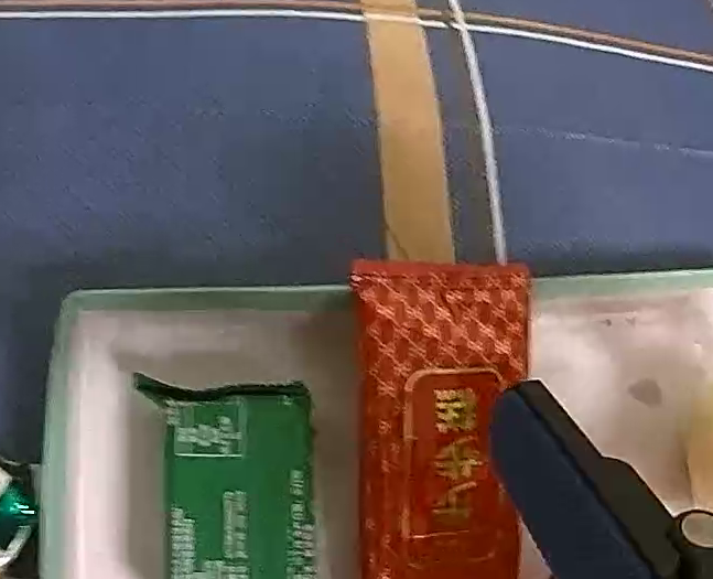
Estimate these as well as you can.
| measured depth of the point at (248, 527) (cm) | 17.7 |
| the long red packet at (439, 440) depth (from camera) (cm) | 19.9 |
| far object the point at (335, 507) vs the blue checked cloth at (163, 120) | blue checked cloth at (163, 120) |
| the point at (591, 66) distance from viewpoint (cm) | 30.4 |
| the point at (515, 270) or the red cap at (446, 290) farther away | not in the image |
